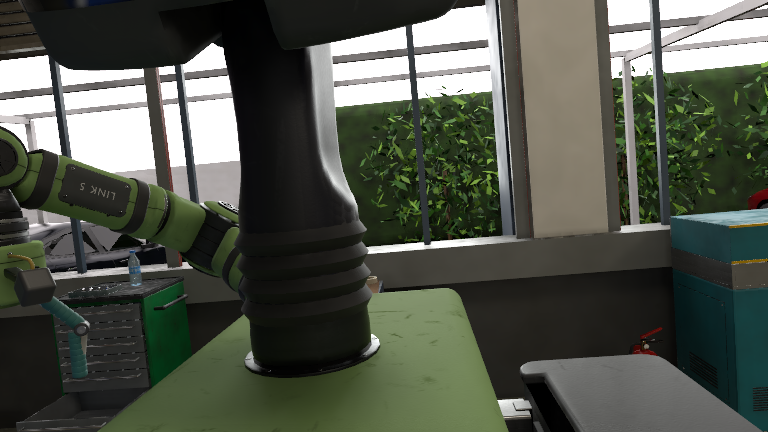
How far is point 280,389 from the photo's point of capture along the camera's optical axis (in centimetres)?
22.1

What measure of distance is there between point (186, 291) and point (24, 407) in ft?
4.795

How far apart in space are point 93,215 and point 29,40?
3519mm

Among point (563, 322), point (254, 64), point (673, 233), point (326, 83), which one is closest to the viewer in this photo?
point (254, 64)

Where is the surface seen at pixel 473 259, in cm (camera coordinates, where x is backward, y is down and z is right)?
(-310.0, 26.1, 53.7)

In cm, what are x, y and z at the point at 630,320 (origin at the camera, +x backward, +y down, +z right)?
(-317.7, 64.2, 151.5)

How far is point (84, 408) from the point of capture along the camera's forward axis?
2.856 m

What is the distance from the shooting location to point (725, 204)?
11.946m

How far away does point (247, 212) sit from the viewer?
0.240 metres

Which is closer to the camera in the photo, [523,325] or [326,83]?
[326,83]

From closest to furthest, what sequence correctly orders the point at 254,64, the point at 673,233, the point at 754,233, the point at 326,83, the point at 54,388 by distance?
the point at 254,64 → the point at 326,83 → the point at 754,233 → the point at 673,233 → the point at 54,388

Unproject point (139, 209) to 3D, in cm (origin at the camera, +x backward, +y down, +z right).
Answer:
(-60.4, -0.8, -28.5)

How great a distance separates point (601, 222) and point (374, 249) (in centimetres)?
138.8

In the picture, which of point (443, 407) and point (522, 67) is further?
point (522, 67)

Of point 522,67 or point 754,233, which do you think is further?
point 522,67

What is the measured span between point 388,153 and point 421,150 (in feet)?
26.655

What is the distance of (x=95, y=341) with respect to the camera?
2.715m

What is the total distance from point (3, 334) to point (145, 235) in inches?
145.36

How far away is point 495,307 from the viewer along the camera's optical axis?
10.578ft

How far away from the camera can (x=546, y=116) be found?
3.057m

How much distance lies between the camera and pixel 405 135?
12.290 metres

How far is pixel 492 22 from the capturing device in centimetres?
344.9

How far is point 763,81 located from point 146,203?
13.569 m
